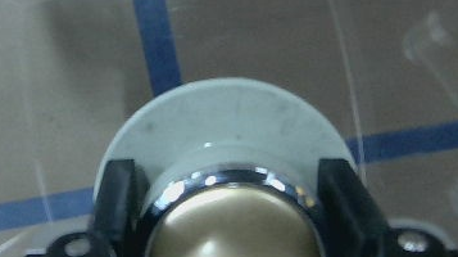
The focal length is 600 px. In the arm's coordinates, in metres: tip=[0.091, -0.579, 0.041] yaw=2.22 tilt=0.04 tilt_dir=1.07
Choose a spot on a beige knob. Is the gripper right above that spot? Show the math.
Beige knob: pixel (234, 255)
Where the gripper would land: (229, 192)
Offset right in the picture ≈ -0.001 m
Offset up in the picture ≈ -0.001 m
Picture right, in the arm's axes = (cos(yaw), sin(yaw)) = (cos(2.22), sin(2.22)) = (-0.605, 0.797)
Picture up, in the arm's axes = (-sin(yaw), cos(yaw)) = (-0.797, -0.605)
Move = offset right × picture right + offset up × picture up = -0.001 × (-0.605, 0.797) + (-0.001) × (-0.797, -0.605) = (0.001, 0.000) m
Goal = tip + move = (0.091, -0.579) + (0.001, 0.000) = (0.092, -0.579) m
Distance to move = √(0.001² + 0.000²) = 0.001 m
Lined up (within 0.02 m)? 0.001 < 0.02, so yes
